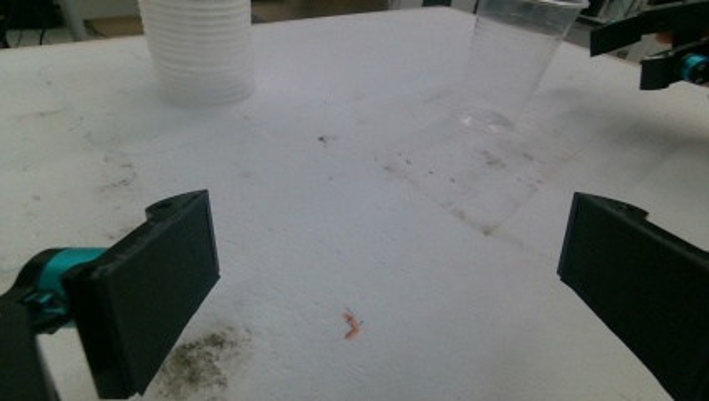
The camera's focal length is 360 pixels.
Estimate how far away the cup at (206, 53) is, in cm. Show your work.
Actual size ≈ 6.6 cm
Edges: (151, 53), (251, 53)
Size in pixels = 251 - 151 = 100 px
Distance from the camera = focal length · actual size / size in pixels = 360 · 6.6 / 100 = 23.8 cm
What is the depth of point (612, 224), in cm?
8.0
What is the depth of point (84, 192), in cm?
17.8
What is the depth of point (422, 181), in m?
0.222
